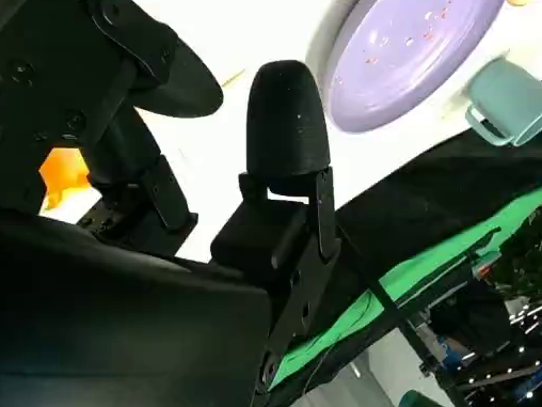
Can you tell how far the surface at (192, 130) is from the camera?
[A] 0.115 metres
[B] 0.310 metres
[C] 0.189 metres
[B] 0.310 metres
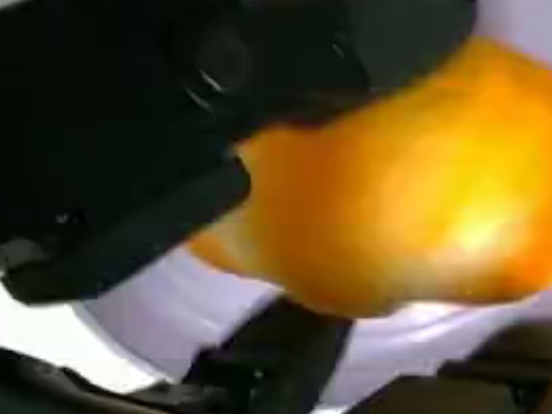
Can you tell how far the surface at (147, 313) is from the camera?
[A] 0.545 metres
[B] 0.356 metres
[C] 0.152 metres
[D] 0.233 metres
[D] 0.233 metres
